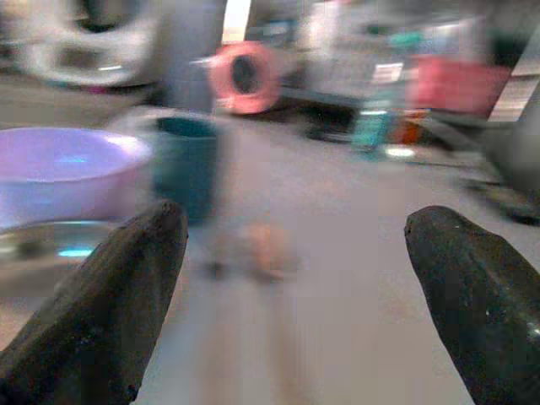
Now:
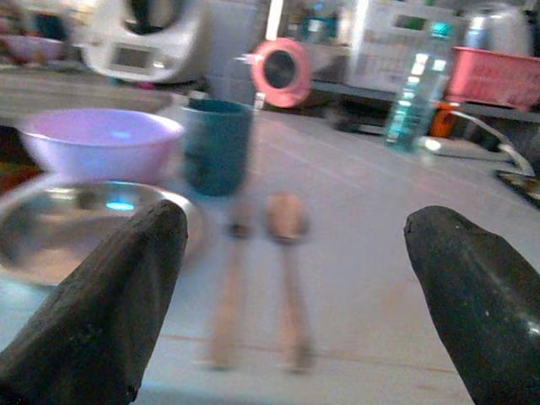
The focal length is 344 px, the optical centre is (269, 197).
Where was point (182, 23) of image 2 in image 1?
[135, 21]
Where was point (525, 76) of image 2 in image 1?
[484, 84]
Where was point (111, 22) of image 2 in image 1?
[52, 18]
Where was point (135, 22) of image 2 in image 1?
[80, 18]
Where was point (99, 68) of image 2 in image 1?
[42, 70]
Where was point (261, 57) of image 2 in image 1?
[226, 61]
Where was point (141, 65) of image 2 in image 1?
[89, 66]
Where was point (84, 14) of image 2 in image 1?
[19, 8]
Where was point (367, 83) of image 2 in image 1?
[333, 89]
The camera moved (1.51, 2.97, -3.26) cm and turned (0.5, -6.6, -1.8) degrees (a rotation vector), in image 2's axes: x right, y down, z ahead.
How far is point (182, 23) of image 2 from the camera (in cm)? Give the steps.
In image 1: (135, 21)
Lens distortion: small
Corrected for the turn = (135, 21) rotated by (-0.5, 6.6, 1.8) degrees = (185, 28)
Disparity in y = 28 - 23 = 5 px, too small to triangulate
Depth by eye ≈ 87.2 cm
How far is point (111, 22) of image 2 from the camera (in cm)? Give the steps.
In image 1: (52, 18)
Lens distortion: small
Corrected for the turn = (52, 18) rotated by (-0.5, 6.6, 1.8) degrees = (110, 27)
Disparity in y = 27 - 22 = 5 px, too small to triangulate
Depth by eye ≈ 88.0 cm
